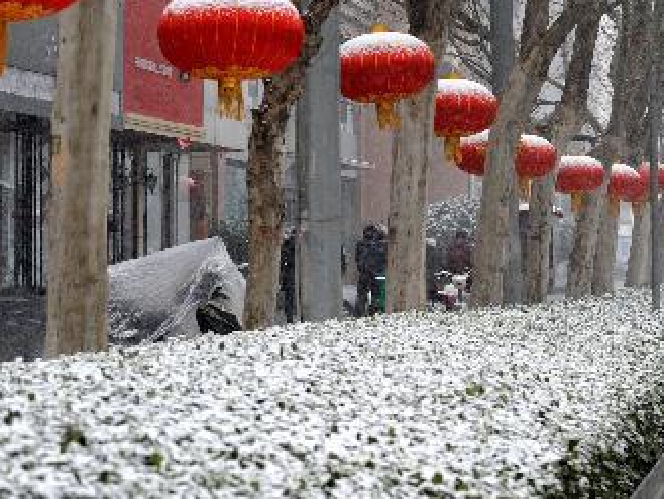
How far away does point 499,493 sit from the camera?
292 inches

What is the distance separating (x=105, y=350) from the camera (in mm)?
11918

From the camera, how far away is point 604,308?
81.2 feet

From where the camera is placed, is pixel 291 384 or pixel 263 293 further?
pixel 263 293

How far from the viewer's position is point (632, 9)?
3467 centimetres

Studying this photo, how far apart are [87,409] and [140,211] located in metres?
39.6

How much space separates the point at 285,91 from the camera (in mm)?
17993

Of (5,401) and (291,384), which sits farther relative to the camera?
(291,384)

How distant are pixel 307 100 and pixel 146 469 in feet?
37.4

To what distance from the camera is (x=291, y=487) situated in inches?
247

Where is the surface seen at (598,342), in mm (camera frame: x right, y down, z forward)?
(2007, 700, 16503)

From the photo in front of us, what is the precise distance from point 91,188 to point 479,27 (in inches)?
690

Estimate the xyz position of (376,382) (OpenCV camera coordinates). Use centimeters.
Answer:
(20, 59, 978)

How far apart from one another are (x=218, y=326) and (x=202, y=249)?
2.27 meters

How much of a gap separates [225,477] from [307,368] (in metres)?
3.90

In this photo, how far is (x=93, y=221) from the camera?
1262 cm

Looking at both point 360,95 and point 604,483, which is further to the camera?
point 360,95

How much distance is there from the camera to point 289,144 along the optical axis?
56.1m

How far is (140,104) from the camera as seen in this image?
1628 inches

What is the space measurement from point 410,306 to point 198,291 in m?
4.09

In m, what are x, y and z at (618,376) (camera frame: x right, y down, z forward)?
(1.80, 0.80, 13.78)

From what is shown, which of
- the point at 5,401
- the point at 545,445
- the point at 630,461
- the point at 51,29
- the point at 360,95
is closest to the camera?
the point at 5,401

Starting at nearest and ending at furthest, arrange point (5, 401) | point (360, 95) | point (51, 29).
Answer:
point (5, 401) < point (360, 95) < point (51, 29)
